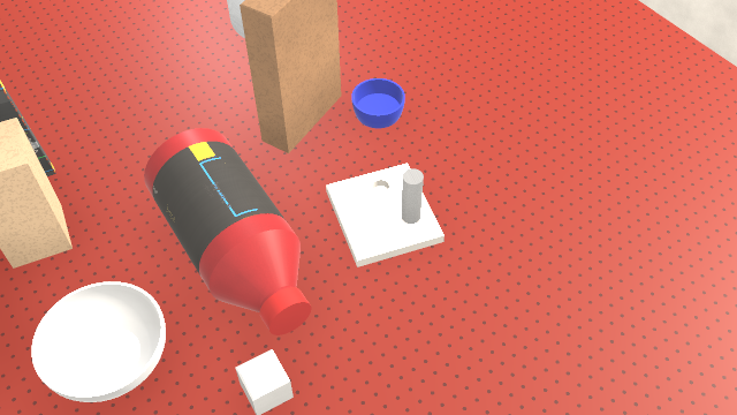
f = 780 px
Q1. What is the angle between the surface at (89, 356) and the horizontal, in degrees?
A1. 0°

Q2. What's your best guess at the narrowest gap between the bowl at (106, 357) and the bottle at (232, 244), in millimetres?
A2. 32 mm

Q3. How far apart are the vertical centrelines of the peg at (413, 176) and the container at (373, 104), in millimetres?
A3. 117 mm

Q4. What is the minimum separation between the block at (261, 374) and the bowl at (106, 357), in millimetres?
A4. 49 mm

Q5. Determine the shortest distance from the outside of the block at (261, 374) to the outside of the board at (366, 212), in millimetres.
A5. 93 mm

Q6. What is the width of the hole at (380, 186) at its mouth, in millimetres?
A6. 12 mm

